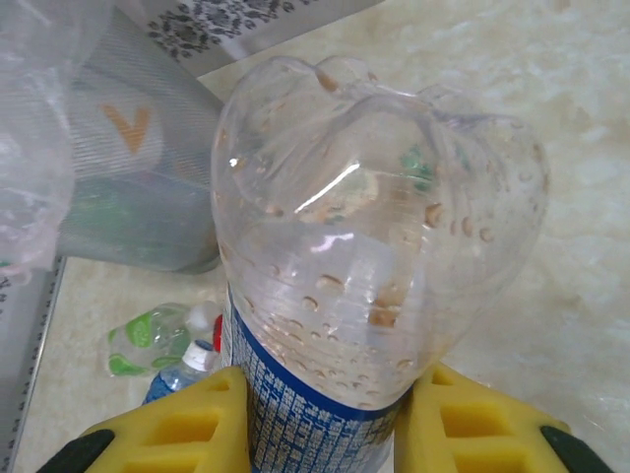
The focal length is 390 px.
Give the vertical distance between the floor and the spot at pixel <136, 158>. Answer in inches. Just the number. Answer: 6.5
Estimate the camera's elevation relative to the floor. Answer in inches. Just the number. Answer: 12.9
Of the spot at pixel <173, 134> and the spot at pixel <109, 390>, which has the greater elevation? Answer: spot at pixel <173, 134>
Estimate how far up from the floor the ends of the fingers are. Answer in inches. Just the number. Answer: 9.5
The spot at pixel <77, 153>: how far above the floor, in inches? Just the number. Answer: 8.3
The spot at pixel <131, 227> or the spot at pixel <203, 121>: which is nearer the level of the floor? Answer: spot at pixel <203, 121>
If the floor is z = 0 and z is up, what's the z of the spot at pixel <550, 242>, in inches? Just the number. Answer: 0.0
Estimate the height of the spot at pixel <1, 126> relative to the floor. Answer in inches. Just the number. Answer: 10.2
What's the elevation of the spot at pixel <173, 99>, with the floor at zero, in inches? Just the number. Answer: 5.8
